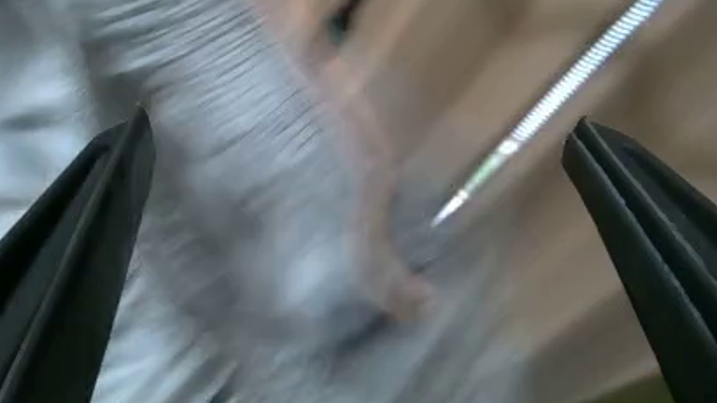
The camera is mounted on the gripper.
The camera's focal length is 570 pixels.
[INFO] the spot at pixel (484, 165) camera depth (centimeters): 75.8
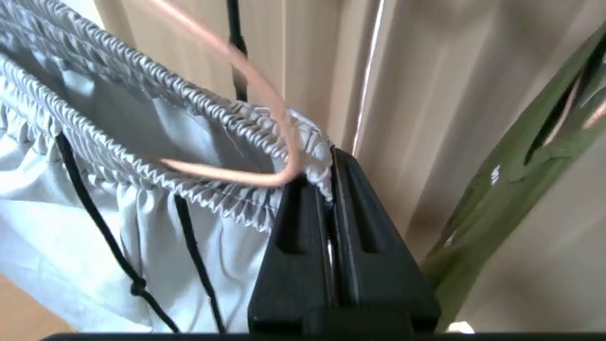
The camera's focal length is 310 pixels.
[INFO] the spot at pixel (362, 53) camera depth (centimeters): 64.1
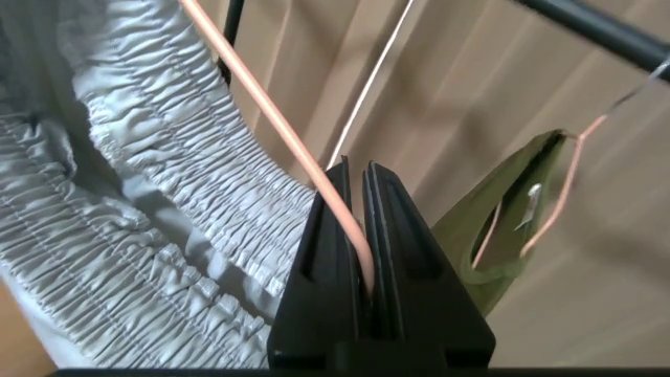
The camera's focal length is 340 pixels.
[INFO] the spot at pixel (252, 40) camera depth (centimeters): 77.1
